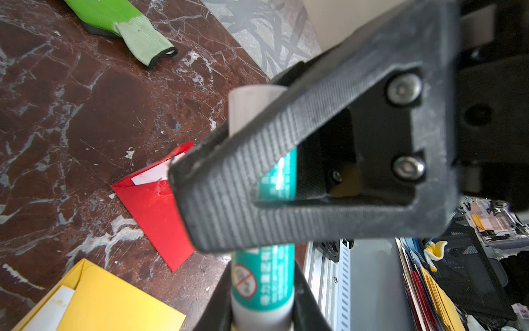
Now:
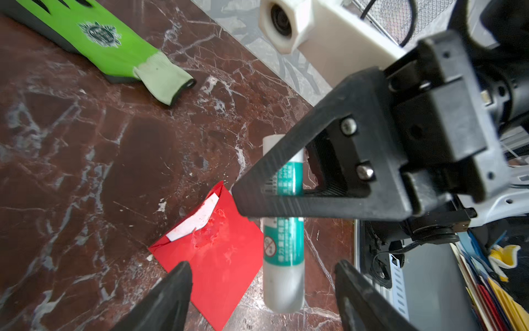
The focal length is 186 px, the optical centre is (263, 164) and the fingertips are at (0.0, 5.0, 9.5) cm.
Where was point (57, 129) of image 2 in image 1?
[25, 61]
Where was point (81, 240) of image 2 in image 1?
[42, 167]
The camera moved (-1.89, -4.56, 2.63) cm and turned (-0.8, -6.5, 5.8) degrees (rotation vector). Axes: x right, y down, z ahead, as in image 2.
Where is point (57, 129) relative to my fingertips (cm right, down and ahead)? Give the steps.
Same point in image 1: (25, 61)
Lens distortion: small, but non-square pixels can throw off triangulation
Estimated depth ≈ 19.8 cm
Right of the camera ≈ -22.1 cm
Down from the camera ≈ -3.5 cm
Offset = (right, down, depth) − fingertips = (-22.1, -3.5, 19.8) − (0.0, 5.0, 9.5) = (-22.1, -8.5, 10.3) cm
Between the fingers? no
